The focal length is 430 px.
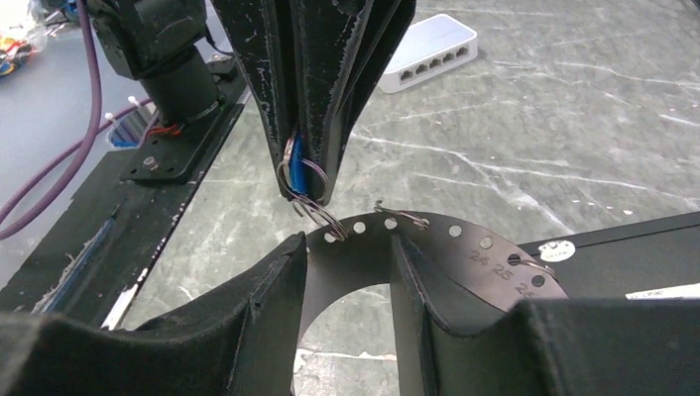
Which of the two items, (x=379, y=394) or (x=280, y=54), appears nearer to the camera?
(x=280, y=54)

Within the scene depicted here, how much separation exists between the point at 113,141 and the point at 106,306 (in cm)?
21.7

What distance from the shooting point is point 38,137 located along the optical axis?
504 millimetres

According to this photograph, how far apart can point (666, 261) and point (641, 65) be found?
221 mm

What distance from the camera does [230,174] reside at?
0.38m

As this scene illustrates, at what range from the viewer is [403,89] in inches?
15.92

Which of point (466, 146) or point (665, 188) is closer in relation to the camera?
point (665, 188)

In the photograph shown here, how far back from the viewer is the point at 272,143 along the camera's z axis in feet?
0.43

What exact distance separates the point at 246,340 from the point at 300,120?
67mm

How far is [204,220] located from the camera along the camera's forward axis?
1.126 ft

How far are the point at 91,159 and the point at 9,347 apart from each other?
1.549ft

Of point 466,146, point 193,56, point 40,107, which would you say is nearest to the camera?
point 466,146

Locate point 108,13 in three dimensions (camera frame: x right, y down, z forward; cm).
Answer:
(-18.6, -14.3, 33.4)

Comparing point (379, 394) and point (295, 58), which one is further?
point (379, 394)

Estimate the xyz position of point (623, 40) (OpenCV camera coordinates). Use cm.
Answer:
(24.9, -14.4, 37.7)

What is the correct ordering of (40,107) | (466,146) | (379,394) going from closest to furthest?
(379,394) → (466,146) → (40,107)

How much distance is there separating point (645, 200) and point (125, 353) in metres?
0.30

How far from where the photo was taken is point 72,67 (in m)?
0.63

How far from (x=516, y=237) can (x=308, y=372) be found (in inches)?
5.81

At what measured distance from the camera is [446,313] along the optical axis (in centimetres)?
7.7

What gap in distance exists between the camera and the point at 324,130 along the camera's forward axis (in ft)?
0.40

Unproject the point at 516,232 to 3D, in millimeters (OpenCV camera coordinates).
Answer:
(105, 22, 267)

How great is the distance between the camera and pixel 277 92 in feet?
0.38
